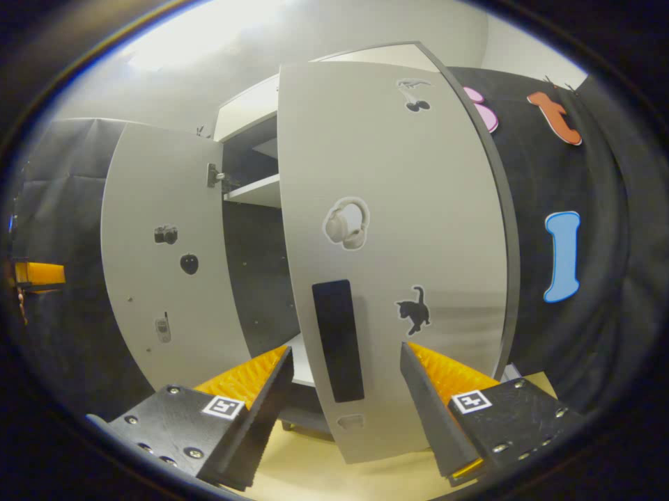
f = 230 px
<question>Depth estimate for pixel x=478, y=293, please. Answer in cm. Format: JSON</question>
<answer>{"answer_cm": 22.6}</answer>
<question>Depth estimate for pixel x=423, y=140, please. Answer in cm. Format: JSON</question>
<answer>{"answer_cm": 22.5}</answer>
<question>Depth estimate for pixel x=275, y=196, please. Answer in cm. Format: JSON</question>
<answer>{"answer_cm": 49.1}</answer>
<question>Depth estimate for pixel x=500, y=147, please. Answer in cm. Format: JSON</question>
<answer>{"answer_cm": 48.5}</answer>
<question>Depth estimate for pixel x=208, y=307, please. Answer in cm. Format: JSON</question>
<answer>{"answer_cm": 36.6}</answer>
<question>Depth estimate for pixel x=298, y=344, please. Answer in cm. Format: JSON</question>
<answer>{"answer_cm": 56.7}</answer>
